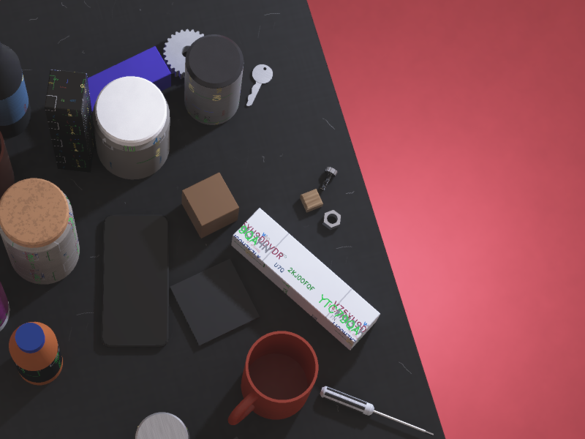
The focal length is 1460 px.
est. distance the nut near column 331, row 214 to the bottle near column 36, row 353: 0.39 m
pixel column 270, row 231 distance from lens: 1.68 m
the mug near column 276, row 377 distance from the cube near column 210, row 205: 0.21 m
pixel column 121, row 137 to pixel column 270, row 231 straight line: 0.20 m
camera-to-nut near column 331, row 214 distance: 1.72 m
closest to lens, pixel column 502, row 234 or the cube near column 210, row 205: the cube near column 210, row 205
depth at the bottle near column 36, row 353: 1.54 m
